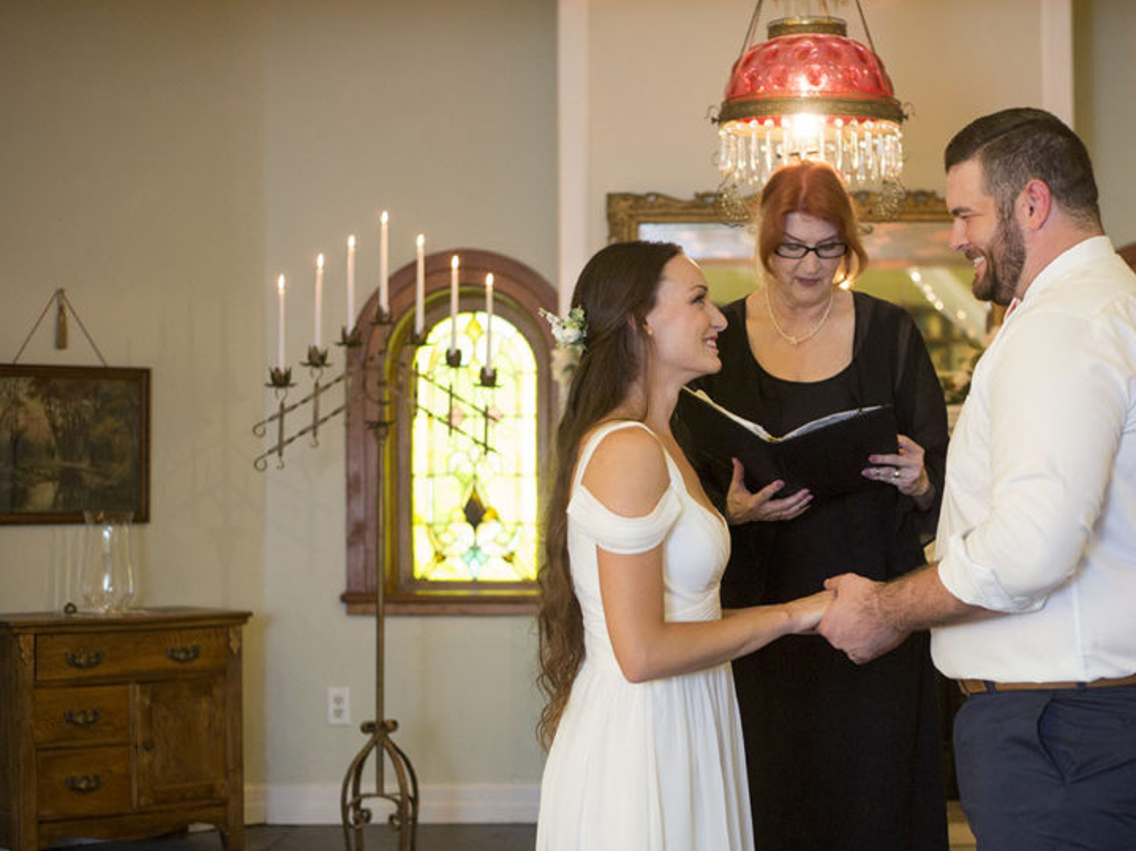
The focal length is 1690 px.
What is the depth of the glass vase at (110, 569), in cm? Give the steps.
Edge pixels: (103, 512), (102, 614)
Actual size ≈ 34.0 cm
Size in the image = √((103 − 102)² + (614 − 512)²) = 102 px
Depth = focal length × actual size / size in the image = 1690 × 34.0 / 102 = 563.3 cm
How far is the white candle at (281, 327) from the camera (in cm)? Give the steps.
Edge pixels: (280, 273), (281, 369)
Actual size ≈ 34.8 cm
Size in the image = √((281 − 280)² + (369 − 273)²) = 96 px
Depth = focal length × actual size / size in the image = 1690 × 34.8 / 96 = 612.6 cm
